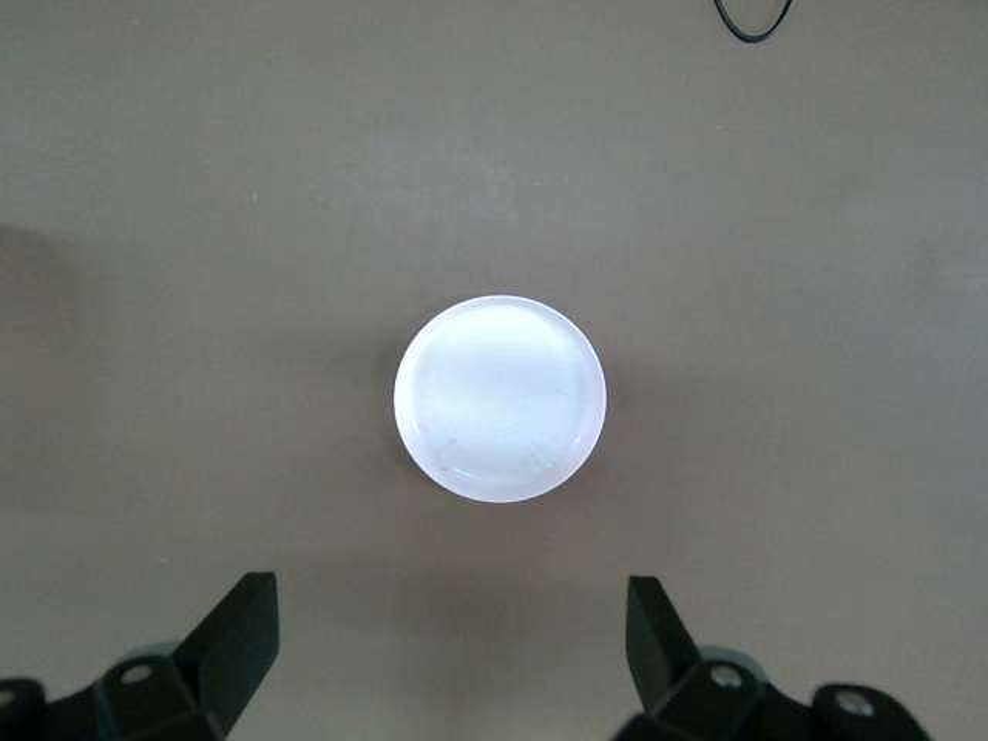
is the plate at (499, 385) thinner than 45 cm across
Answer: Yes
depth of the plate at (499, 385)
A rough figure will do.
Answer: 53 cm
